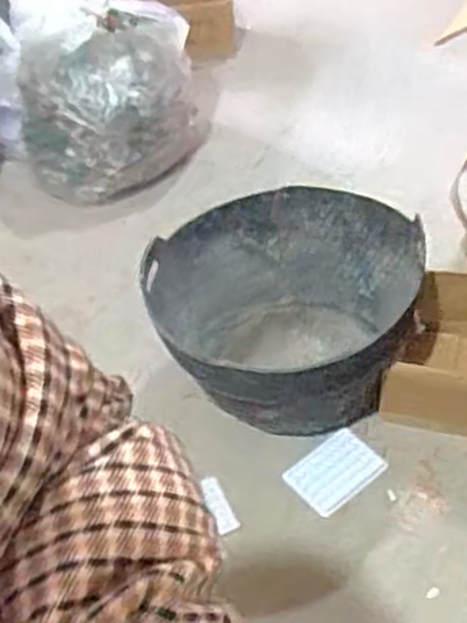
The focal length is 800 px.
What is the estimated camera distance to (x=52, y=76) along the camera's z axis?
1.529m

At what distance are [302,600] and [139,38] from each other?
1052 millimetres

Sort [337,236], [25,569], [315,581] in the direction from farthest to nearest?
[337,236], [315,581], [25,569]

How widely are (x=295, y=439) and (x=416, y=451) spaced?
0.596 feet

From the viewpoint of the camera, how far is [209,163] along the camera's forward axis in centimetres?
166.9

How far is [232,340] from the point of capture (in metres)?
1.384

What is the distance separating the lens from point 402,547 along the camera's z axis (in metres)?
1.071

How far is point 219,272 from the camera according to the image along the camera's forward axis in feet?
4.385

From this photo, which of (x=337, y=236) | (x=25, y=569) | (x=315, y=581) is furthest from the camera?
(x=337, y=236)

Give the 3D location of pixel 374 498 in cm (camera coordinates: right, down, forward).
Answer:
(20.0, 26.4, 111.9)

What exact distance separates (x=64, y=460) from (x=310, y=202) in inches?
40.99

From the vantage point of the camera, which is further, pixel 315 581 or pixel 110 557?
pixel 315 581

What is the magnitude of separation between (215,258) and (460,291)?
40.5 cm

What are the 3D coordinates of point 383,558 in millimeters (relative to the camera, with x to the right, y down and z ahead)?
(203, 332, 1063)

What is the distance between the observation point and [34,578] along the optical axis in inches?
10.68

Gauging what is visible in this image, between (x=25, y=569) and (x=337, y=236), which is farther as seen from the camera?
(x=337, y=236)

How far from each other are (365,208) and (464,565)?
559mm

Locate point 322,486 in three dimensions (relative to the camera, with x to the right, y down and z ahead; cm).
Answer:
(12.9, 25.0, 113.6)

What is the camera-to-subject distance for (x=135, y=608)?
26.5cm

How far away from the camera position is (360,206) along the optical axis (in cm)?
127.4

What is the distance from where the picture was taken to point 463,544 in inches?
41.68

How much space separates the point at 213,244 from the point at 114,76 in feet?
1.464

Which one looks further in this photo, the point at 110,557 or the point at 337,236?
the point at 337,236
